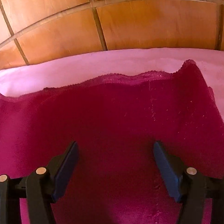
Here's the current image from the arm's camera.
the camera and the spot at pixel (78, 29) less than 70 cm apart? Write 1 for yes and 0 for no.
1
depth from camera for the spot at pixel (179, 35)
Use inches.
Around 13.7 in.
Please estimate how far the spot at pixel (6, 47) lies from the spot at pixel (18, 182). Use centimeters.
approx 71.5 cm
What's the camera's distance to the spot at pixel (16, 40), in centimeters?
That's 45.9 cm.
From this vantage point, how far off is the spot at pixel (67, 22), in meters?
0.389 m.
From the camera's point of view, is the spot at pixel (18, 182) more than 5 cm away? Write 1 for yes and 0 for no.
1
